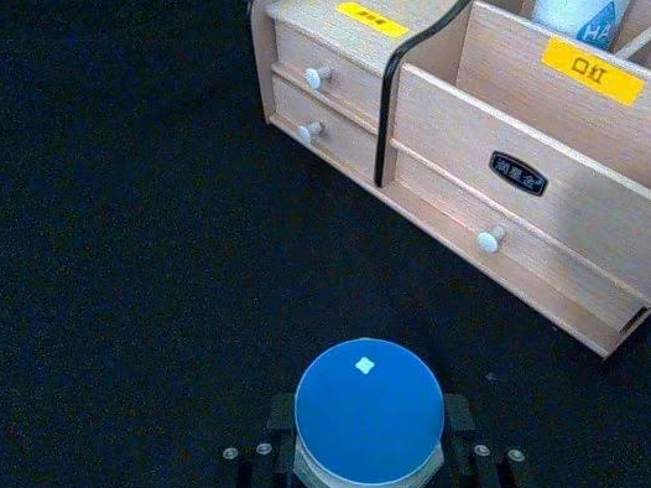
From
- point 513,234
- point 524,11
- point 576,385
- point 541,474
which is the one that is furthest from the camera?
point 524,11

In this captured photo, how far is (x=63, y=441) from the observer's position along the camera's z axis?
222 mm

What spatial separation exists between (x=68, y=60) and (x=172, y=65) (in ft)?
0.29

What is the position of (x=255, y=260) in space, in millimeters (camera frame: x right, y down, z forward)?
(-40, 10, 284)

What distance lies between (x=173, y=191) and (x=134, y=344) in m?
0.11

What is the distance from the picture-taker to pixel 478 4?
259 mm

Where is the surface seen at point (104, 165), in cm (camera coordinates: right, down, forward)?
(-15.0, -5.3, 33.9)

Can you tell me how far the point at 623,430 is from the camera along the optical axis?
215 millimetres

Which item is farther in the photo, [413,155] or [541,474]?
[413,155]

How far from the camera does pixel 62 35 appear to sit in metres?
0.45

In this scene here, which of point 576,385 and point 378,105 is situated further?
point 378,105

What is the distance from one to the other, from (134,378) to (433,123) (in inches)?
7.78

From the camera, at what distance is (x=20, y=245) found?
296 mm

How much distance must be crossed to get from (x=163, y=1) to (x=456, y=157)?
38.0 centimetres

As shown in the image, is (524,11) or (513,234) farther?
(524,11)

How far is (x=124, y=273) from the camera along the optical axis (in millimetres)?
281

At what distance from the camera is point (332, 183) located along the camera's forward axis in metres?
0.32

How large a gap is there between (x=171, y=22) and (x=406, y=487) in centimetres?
45.8

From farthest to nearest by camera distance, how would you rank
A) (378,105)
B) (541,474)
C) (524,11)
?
(524,11) > (378,105) > (541,474)

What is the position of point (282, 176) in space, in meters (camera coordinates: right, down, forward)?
(-0.028, -0.045, 0.327)

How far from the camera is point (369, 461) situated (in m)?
0.14

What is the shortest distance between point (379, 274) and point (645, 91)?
6.15 inches

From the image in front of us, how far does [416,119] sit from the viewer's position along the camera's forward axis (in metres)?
0.26
